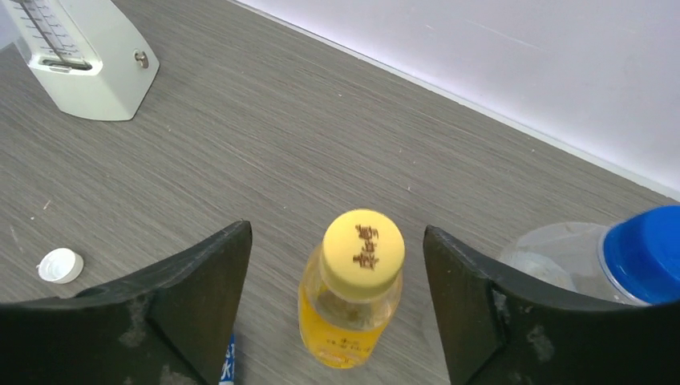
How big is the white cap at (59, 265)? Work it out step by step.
Real span ≈ 3.3 cm
Endpoints: (48, 254), (73, 279)
Span in pixels = sqrt((73 - 48)^2 + (279 - 254)^2) = 35 px
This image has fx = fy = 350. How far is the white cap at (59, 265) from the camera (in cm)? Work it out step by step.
Distance = focal length * real span / span in pixels = 350 * 3.3 / 35 = 33.0 cm
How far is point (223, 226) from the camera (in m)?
0.356
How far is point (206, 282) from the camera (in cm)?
10.3
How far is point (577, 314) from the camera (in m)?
0.051
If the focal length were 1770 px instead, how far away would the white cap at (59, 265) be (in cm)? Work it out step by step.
Distance = focal length * real span / span in pixels = 1770 * 3.3 / 35 = 166.9 cm
